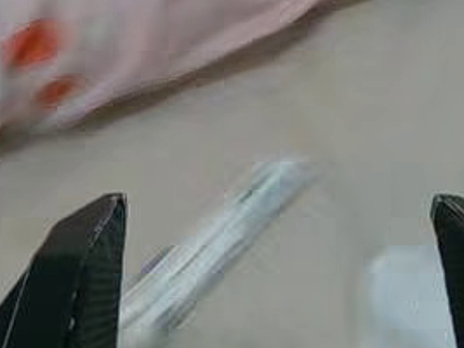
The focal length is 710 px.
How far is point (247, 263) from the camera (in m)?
0.389
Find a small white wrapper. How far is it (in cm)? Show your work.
Location: (209, 246)
Edge pixels: (189, 235), (227, 270)
Apparent span = √((227 - 189)² + (270 - 235)²) = 52 px
Physical span ≈ 3.0 cm
Depth = focal length × physical span / apparent span = 710 × 3.0 / 52 = 41.0 cm
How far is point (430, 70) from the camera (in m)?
0.480
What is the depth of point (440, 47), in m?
0.491
